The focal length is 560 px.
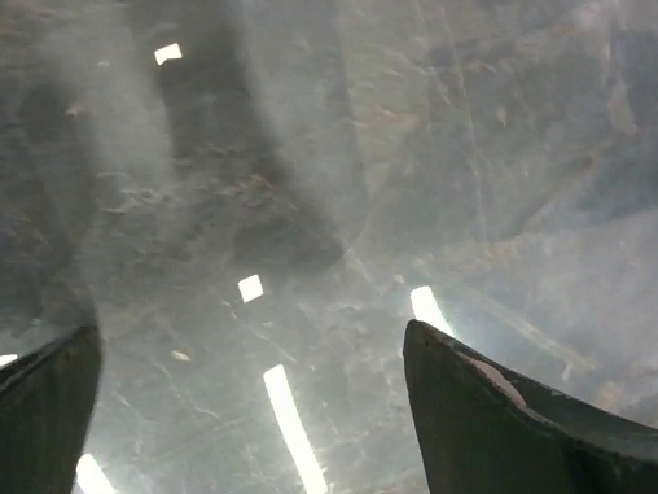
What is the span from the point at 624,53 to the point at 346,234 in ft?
0.343

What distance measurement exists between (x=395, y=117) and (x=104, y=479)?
139 millimetres

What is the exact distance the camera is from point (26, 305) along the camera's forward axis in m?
0.133

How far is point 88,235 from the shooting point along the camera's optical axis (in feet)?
0.437

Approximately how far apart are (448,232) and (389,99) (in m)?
0.051

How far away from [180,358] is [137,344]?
14 millimetres

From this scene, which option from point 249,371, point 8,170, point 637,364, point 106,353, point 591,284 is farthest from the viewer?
point 637,364

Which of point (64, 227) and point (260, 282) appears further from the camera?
point (260, 282)

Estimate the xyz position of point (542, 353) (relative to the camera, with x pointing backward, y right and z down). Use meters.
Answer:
(-0.232, 0.083, 0.042)

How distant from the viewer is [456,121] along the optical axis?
0.557 ft

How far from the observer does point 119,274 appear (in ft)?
0.462

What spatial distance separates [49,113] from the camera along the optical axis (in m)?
0.119

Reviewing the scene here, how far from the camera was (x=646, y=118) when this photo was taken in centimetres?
20.4

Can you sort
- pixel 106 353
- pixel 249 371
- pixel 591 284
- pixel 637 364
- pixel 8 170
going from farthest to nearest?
pixel 637 364, pixel 591 284, pixel 249 371, pixel 106 353, pixel 8 170

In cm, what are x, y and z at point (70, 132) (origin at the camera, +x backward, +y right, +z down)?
(-12.3, -5.9, -2.6)

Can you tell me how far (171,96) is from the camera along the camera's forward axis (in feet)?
0.427

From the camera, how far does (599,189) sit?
0.208 metres

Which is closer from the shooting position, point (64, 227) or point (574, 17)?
point (64, 227)

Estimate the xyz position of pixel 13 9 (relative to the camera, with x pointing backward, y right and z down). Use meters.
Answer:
(-0.109, -0.065, -0.049)

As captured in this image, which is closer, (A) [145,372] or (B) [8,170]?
(B) [8,170]

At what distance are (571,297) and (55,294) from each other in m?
0.185

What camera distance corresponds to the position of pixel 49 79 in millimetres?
117

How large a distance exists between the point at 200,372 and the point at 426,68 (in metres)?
0.108
